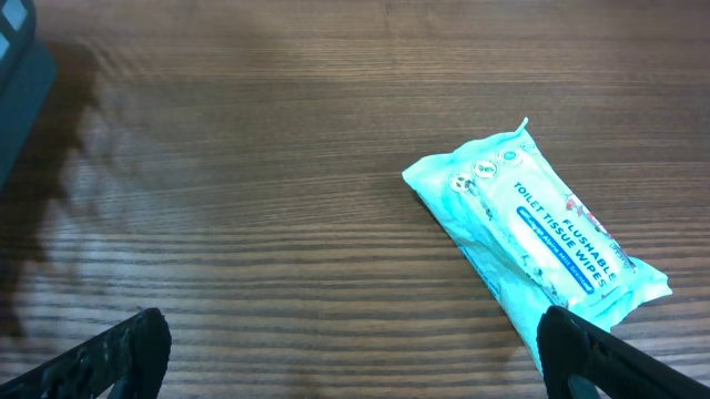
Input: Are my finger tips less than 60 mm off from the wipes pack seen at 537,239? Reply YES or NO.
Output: NO
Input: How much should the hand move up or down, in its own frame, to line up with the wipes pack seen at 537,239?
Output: down: 23 mm
